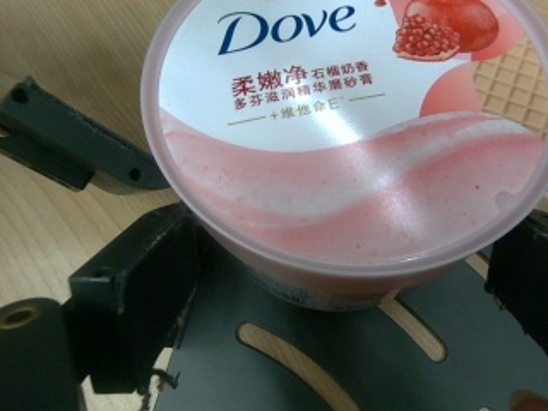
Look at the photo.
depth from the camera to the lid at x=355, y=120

Approximately 7 cm

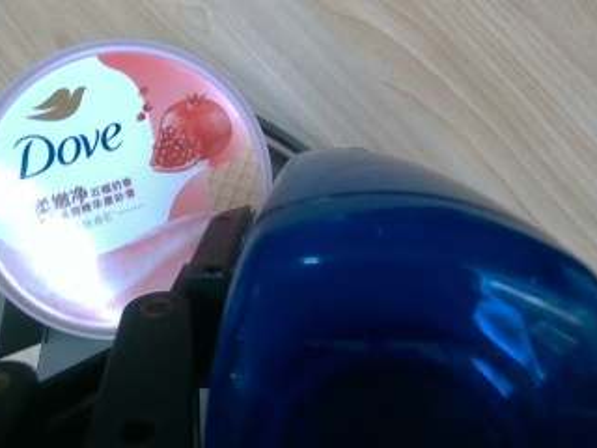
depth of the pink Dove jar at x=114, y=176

Approximately 12 cm

